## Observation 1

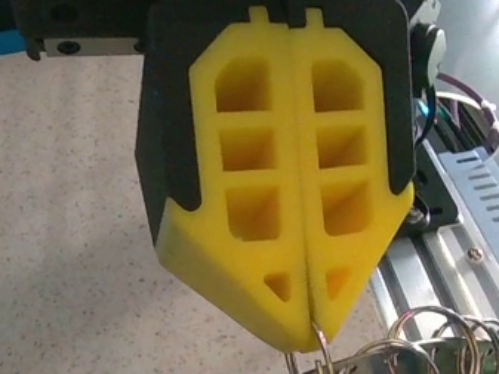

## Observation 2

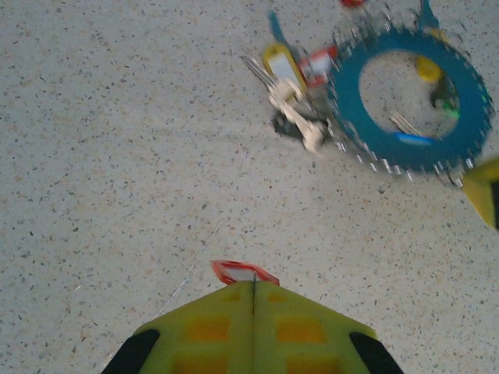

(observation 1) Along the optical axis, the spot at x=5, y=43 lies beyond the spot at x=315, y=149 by 549 mm.
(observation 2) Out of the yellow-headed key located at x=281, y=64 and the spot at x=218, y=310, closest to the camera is the spot at x=218, y=310.
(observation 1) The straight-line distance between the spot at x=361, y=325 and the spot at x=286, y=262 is 276 mm.
